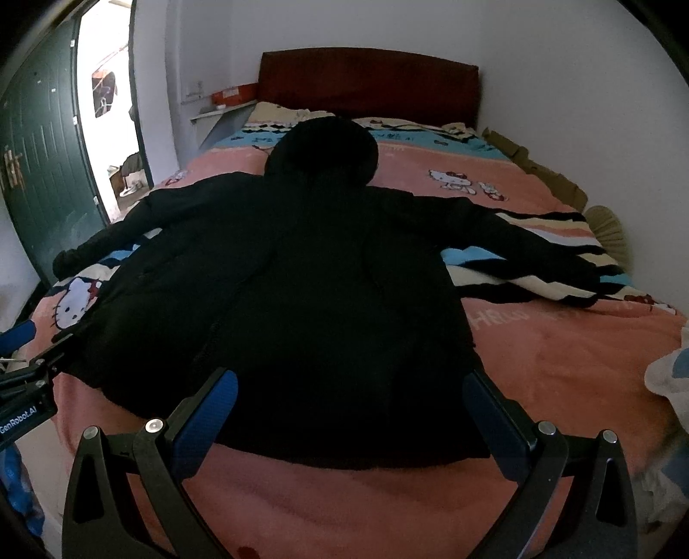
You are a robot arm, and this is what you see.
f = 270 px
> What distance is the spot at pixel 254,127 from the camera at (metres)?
approx. 1.262 m
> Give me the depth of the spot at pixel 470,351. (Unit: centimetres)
approx. 22.2 cm
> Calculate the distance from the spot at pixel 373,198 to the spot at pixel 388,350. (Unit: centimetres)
approx. 39.6 cm
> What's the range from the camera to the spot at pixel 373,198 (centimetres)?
approx. 53.0 cm
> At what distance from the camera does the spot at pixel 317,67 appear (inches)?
approx. 48.1 in
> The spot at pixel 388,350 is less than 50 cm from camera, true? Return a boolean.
true
